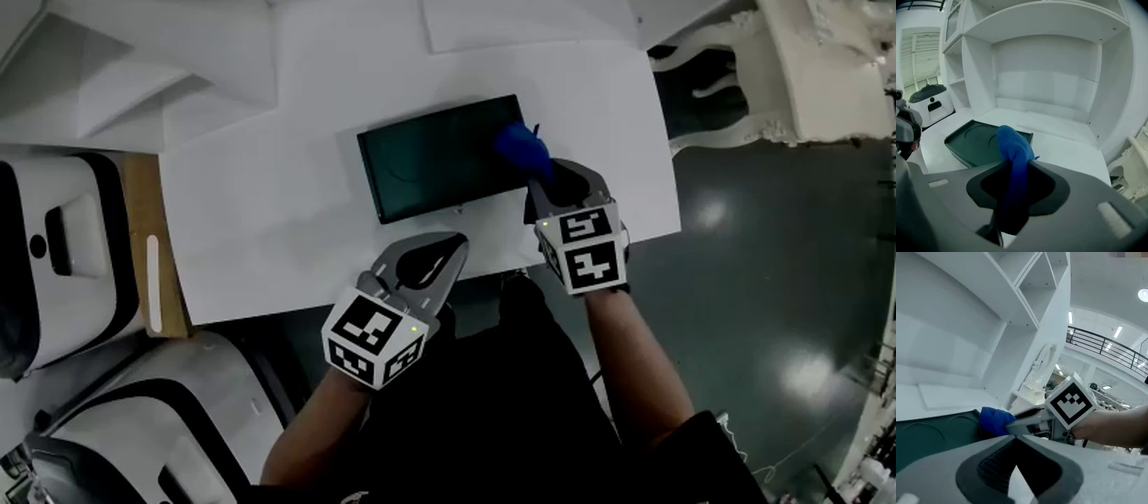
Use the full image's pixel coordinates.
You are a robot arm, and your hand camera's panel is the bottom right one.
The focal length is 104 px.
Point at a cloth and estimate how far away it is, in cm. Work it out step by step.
Position in the image: (994, 420)
Edge pixels: (980, 412), (1005, 425)
Size in pixels = sqrt((1005 - 980)^2 + (425 - 412)^2) = 28 px
Real size: about 6.6 cm
Distance from the camera = focal length * real size / size in pixels = 104 * 6.6 / 28 = 24.5 cm
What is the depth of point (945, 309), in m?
0.360
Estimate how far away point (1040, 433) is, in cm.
20.1
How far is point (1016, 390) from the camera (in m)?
1.240
